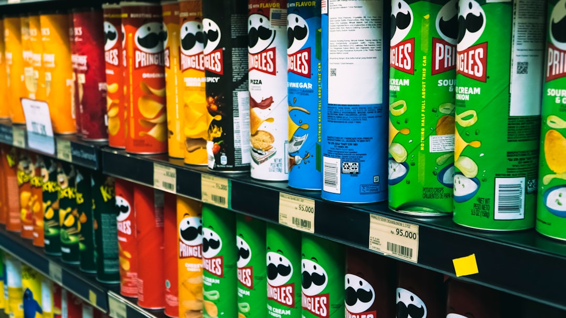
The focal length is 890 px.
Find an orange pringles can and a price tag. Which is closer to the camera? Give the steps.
Orange pringles can: pixel (115, 76), depth ~ 153.3 cm
Price tag: pixel (394, 238), depth ~ 104.7 cm
Compare the depths: 104.7 < 153.3
Closer: price tag
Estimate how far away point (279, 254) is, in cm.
122.7
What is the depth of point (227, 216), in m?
1.333
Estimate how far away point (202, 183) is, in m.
1.315
